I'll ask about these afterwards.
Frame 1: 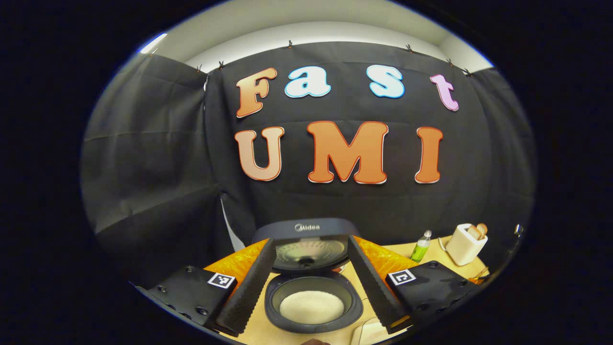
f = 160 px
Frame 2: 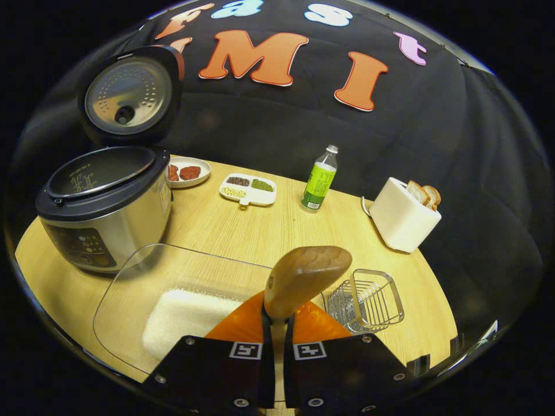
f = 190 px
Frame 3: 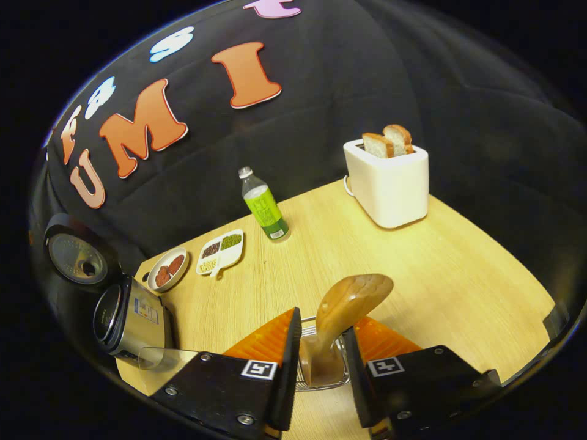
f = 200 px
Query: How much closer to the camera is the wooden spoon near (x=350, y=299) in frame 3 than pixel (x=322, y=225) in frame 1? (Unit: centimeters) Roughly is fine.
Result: 14
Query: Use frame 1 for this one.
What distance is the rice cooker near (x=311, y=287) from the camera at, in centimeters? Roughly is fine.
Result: 33
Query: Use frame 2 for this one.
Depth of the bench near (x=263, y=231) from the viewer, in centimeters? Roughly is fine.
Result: 38
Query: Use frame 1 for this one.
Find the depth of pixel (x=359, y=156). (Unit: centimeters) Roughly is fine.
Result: 64
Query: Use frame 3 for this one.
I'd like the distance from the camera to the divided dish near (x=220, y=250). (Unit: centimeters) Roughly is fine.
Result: 50
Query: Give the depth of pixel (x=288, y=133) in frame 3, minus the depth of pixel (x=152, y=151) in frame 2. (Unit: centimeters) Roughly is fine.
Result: 31
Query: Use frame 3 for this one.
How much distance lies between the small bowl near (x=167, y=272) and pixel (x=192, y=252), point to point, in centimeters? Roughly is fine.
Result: 12
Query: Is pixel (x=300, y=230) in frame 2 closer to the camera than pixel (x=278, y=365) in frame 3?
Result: no
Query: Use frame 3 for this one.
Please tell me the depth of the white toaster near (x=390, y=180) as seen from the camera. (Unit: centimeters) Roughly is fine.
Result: 28
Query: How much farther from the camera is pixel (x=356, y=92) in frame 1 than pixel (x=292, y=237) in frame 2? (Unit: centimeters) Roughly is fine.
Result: 21
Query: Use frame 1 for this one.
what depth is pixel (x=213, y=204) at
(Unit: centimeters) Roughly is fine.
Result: 85
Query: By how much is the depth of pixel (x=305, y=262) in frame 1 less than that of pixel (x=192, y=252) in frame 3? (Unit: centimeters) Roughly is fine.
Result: 27
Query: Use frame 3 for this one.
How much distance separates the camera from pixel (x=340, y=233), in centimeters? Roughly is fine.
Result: 40
